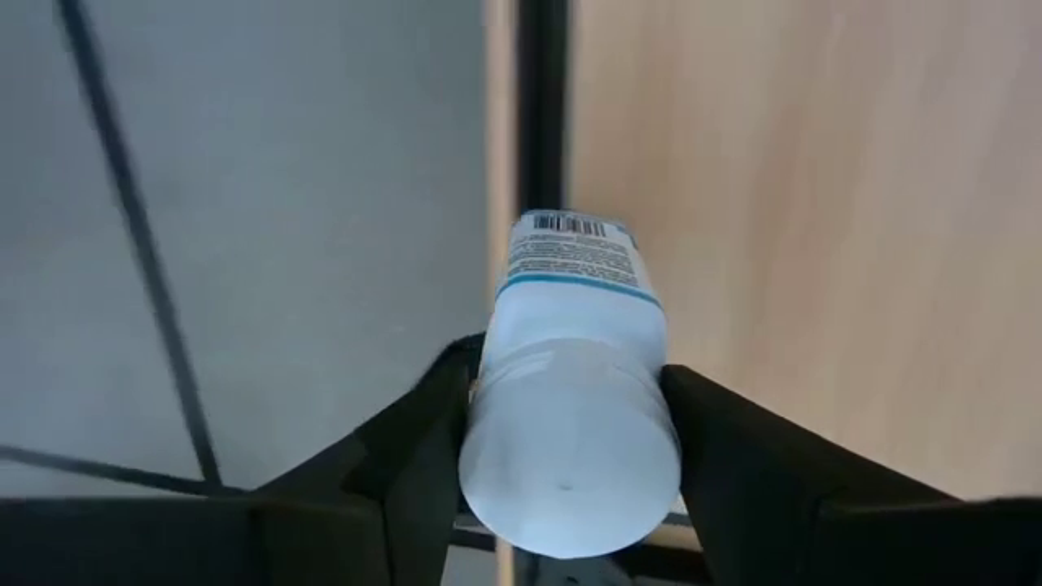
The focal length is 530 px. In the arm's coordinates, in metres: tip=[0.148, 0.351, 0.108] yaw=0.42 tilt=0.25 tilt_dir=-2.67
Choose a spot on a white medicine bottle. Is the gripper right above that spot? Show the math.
White medicine bottle: pixel (569, 375)
Going straight down, the gripper lands at: (574, 390)
Gap right in the picture ≈ 0.002 m
Gap up in the picture ≈ 0.014 m
Picture right, in the arm's axes = (cos(yaw), sin(yaw)) = (cos(0.42), sin(0.42)) = (0.913, 0.408)
Picture up, in the arm's axes = (-sin(yaw), cos(yaw)) = (-0.408, 0.913)
Move = gap right × picture right + gap up × picture up = 0.002 × (0.913, 0.408) + 0.014 × (-0.408, 0.913) = (-0.004, 0.014) m
Target = tip + move = (0.148, 0.351) + (-0.004, 0.014) = (0.144, 0.365) m
Length of the move = √((-0.004)² + 0.014²) = 0.015 m
Lined up (within 0.02 m)? 0.015 < 0.02, so yes
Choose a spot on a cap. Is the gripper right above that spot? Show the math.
Cap: pixel (507, 383)
Going straight down, the gripper lands at: (574, 390)
Gap right in the picture ≈ -0.009 m
Gap up in the picture ≈ 0.012 m
Picture right, in the arm's axes = (cos(yaw), sin(yaw)) = (cos(0.42), sin(0.42)) = (0.913, 0.408)
Picture up, in the arm's axes = (-sin(yaw), cos(yaw)) = (-0.408, 0.913)
Move = gap right × picture right + gap up × picture up = -0.009 × (0.913, 0.408) + 0.012 × (-0.408, 0.913) = (-0.013, 0.007) m
Target = tip + move = (0.148, 0.351) + (-0.013, 0.007) = (0.135, 0.358) m
Length of the move = √((-0.013)² + 0.007²) = 0.015 m
Lined up (within 0.02 m)? 0.015 < 0.02, so yes
